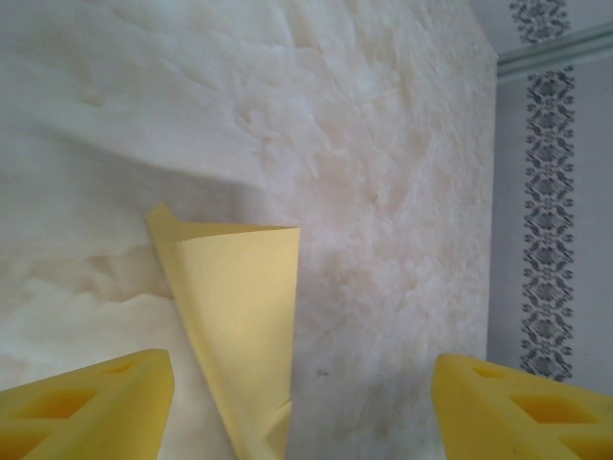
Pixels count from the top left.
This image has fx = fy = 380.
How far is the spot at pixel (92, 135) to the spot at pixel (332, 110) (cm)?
18.0
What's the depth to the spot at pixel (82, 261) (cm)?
15.6
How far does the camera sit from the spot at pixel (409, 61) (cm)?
39.2
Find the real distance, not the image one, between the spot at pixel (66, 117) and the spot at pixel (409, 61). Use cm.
34.5
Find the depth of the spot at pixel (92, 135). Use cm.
15.9
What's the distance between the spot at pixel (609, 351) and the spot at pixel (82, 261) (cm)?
68.9
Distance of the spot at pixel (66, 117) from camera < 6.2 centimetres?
no
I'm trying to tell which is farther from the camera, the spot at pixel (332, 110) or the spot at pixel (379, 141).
spot at pixel (379, 141)
